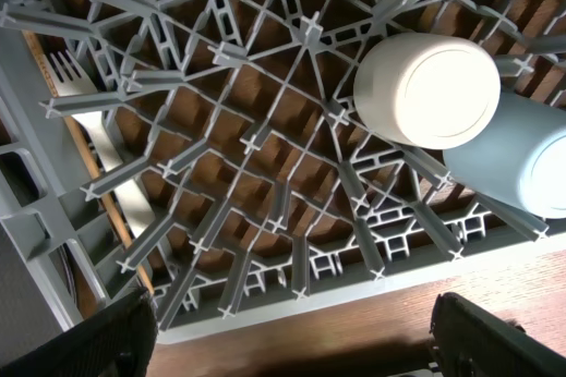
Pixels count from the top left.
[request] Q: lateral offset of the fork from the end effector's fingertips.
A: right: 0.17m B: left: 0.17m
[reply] B: left: 0.17m
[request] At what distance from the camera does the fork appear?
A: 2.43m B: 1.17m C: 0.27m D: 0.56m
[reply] C: 0.27m
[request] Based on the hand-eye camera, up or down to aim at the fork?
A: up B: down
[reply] A: up
